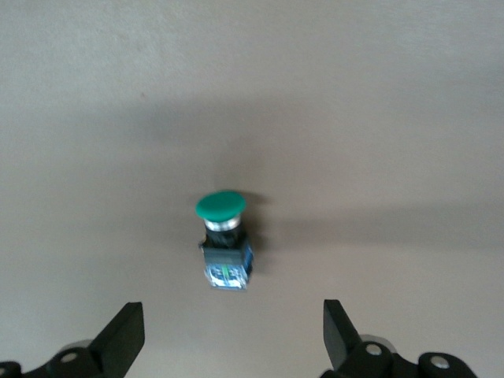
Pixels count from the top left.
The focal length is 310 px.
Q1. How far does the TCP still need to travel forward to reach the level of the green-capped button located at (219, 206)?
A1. 7.1 cm

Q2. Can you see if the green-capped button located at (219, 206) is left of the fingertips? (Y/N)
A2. Y

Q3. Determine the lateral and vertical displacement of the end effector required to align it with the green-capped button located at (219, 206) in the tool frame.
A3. left 1.6 cm / up 4.5 cm

